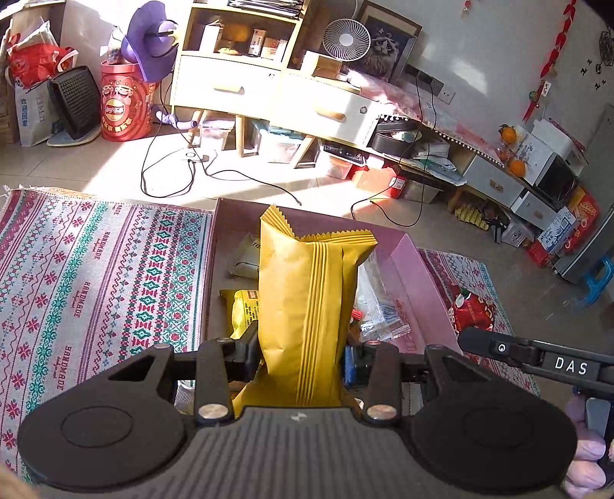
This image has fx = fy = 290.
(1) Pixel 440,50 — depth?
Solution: Approx. 37.4 inches
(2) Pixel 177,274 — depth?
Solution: Approx. 10.7 inches
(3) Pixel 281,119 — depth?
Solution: Approx. 38.5 inches
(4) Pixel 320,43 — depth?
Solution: Approx. 33.5 inches
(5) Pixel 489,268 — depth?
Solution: Approx. 48.1 inches
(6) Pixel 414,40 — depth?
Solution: Approx. 35.7 inches
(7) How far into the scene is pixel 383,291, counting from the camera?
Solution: Approx. 11.1 inches
